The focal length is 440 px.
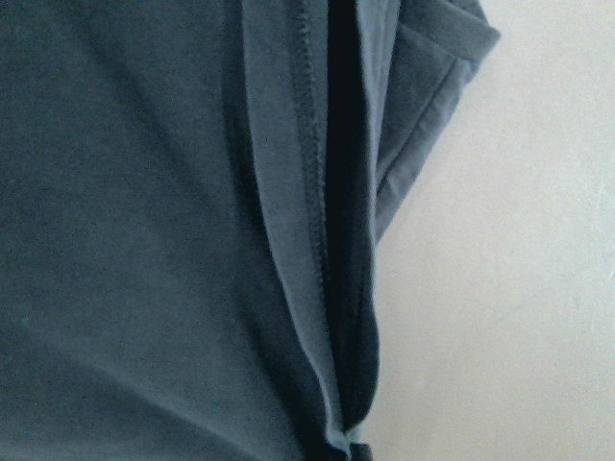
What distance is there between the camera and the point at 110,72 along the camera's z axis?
15.1cm

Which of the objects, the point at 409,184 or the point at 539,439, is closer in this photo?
the point at 409,184

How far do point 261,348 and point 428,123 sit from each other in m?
0.108

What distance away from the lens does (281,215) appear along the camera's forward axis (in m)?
0.161

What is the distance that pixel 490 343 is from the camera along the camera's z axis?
0.208 meters

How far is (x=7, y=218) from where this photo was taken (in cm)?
14.5

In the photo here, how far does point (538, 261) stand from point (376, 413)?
0.107 metres

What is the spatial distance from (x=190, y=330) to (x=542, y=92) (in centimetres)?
18.9

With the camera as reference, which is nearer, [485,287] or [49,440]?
[49,440]

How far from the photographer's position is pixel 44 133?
0.147 meters

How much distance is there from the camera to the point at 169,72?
0.155m

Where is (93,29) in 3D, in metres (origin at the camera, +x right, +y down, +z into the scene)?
(-0.072, -0.067, 0.148)

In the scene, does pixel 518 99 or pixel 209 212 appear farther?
pixel 518 99

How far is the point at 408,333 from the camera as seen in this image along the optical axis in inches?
7.53

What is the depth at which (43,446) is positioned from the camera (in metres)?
0.146

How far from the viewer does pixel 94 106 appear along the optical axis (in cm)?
15.1

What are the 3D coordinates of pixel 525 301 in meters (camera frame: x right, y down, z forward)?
(0.104, 0.035, 0.214)

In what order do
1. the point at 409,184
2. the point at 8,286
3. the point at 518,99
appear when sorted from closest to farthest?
the point at 8,286, the point at 409,184, the point at 518,99

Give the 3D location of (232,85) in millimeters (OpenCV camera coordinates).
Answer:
(-28, -52, 160)

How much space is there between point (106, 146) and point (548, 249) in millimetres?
201

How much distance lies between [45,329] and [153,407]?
1.74 inches

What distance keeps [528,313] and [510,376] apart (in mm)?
32

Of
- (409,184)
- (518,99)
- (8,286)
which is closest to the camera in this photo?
(8,286)
